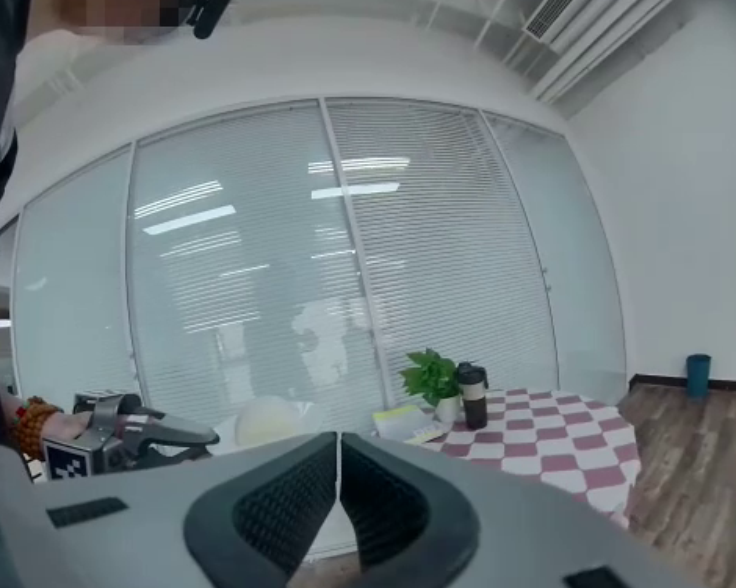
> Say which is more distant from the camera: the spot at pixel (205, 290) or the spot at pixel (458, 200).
the spot at pixel (458, 200)
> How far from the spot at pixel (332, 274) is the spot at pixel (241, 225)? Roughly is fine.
about 466 mm
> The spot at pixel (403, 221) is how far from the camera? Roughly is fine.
about 1127 mm
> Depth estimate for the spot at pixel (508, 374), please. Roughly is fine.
about 1121 mm
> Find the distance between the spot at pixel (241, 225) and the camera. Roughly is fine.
about 960 mm
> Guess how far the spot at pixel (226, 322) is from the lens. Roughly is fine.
about 877 mm
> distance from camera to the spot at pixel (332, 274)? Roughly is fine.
about 1015 mm
